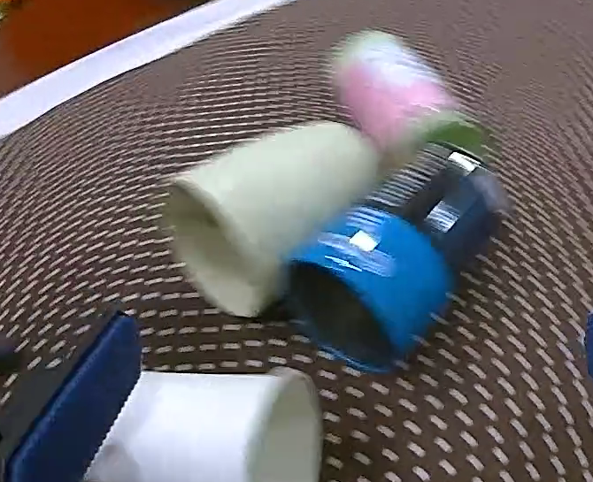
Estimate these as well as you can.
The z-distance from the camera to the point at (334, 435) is 0.235 metres.
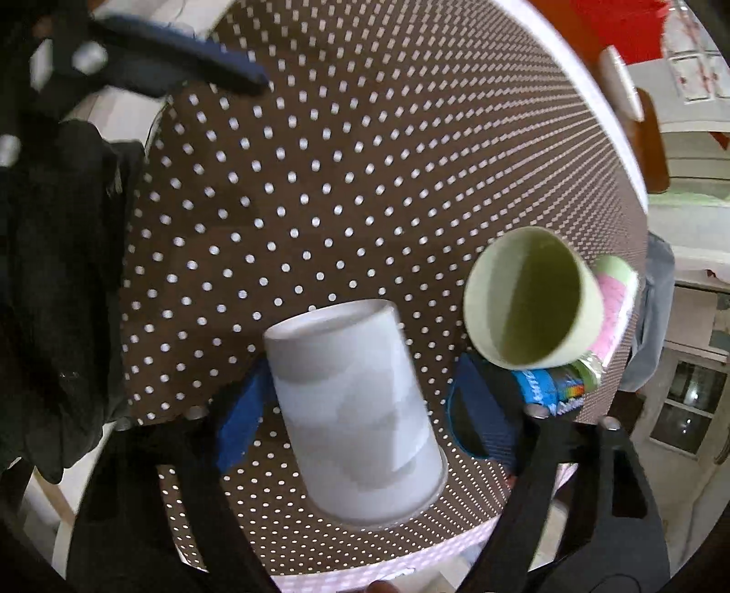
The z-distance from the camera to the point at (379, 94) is 0.104 metres.
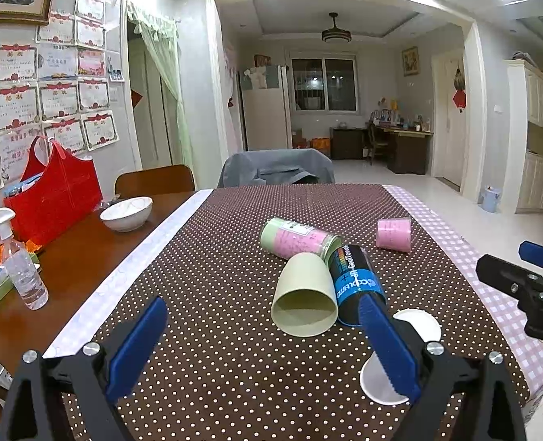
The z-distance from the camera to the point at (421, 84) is 3.132 metres.
